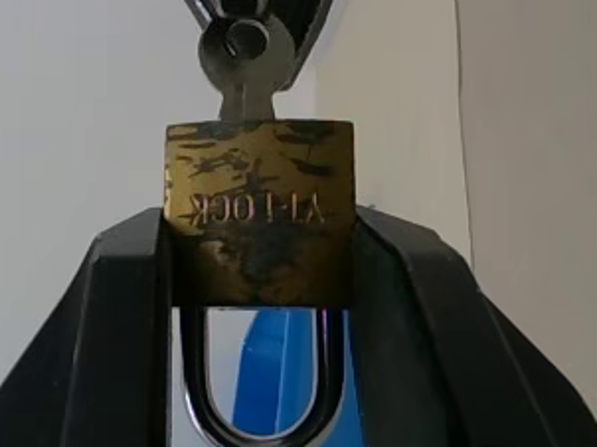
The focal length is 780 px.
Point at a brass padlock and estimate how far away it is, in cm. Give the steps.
Location: (259, 190)
Opposite edges: (165, 214), (354, 214)
Span in the image = 354 - 165 = 189 px
Real span ~ 2.3 cm
Depth = focal length * real span / span in the image = 780 * 2.3 / 189 = 9.5 cm
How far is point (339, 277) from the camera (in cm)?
9.3
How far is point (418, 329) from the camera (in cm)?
6.9
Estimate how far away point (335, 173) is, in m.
0.10
